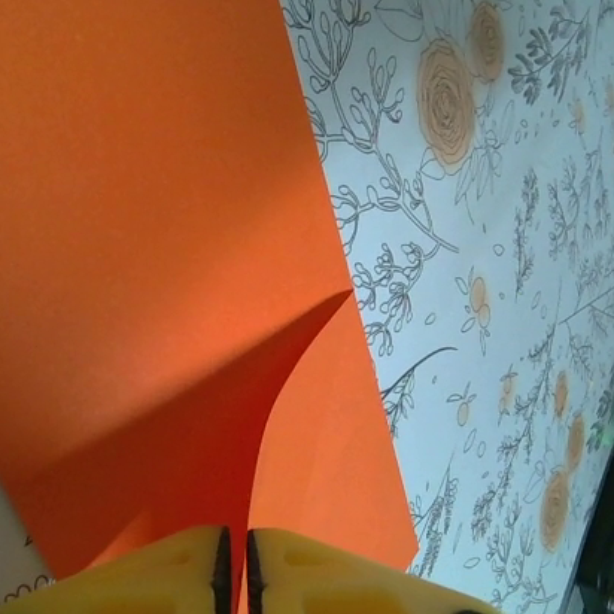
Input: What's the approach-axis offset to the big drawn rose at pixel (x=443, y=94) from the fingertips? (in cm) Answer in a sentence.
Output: Counting only the direction the gripper points, the big drawn rose at pixel (x=443, y=94) is ahead of the jaw tips by 12.8 cm.
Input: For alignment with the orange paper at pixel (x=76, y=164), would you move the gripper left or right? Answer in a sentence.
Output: Measured against the claw, the orange paper at pixel (x=76, y=164) lies left.
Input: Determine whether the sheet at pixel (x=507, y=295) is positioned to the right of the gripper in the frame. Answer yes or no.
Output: yes
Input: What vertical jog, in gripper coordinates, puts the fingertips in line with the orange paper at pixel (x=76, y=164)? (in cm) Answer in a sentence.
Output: The gripper's vertical error to the orange paper at pixel (x=76, y=164), expressed in its own frame, is 5.6 cm up.
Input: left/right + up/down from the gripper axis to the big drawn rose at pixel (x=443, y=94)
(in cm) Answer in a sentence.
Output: The alignment correction needed for the big drawn rose at pixel (x=443, y=94) in the gripper's frame is 6.5 cm right and 6.2 cm up.
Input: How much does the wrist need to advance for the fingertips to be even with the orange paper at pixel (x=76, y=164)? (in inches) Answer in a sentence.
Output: Along the tool axis, the orange paper at pixel (x=76, y=164) sits beyond the tool tip by 1.2 in.
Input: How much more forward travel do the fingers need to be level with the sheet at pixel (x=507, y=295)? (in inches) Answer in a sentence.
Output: The forward distance from the fingertips along the gripper's axis to the sheet at pixel (x=507, y=295) is 5.6 in.
